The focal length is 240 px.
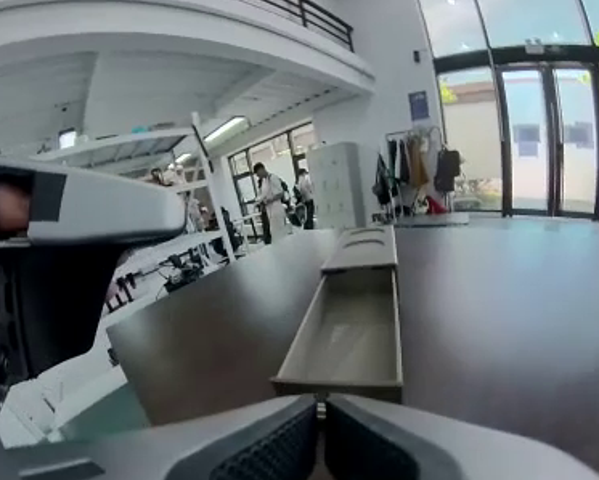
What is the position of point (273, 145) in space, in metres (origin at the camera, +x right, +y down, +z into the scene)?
(-0.660, -2.405, 6.061)

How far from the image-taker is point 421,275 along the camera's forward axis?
1.374ft

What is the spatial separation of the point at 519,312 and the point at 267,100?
4925 mm

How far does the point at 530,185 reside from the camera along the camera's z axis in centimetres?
300.6

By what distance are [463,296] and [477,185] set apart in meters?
4.459

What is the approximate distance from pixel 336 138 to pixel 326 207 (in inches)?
55.30

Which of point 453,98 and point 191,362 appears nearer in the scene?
point 191,362

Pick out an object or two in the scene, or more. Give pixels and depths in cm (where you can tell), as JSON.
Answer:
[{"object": "box", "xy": [362, 244], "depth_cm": 46.5}, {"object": "drawer", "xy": [358, 333]}]

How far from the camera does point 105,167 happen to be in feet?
6.267

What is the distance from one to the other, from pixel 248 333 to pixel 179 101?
13.225 feet

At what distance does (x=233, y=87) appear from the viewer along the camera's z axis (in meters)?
3.325

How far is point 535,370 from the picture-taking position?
157 millimetres

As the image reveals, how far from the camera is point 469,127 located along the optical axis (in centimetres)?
340.1

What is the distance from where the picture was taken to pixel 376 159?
4.338m

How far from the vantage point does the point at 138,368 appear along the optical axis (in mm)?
329

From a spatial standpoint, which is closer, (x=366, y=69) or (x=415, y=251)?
(x=415, y=251)

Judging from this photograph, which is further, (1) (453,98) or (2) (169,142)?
(1) (453,98)

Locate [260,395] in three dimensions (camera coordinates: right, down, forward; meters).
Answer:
(-0.046, 0.174, 0.239)
